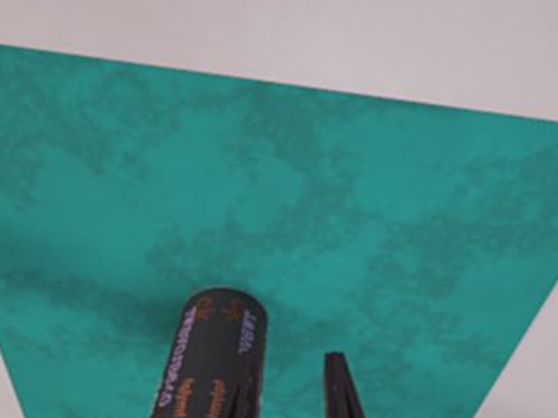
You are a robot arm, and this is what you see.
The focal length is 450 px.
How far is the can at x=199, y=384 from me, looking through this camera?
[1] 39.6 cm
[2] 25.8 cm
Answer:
2
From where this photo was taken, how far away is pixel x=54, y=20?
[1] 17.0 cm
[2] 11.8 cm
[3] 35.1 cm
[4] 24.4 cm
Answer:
4
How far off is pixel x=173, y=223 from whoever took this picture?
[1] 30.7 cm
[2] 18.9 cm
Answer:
1
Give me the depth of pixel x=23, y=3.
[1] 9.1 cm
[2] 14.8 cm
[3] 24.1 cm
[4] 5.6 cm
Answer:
3
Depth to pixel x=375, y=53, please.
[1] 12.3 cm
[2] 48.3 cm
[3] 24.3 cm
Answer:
3
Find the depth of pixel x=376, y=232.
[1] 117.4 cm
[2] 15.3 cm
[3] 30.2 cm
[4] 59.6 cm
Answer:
3
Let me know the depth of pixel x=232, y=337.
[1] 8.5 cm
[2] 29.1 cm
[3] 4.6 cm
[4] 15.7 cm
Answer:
2
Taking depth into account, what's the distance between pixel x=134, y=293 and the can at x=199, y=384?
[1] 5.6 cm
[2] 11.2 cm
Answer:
2
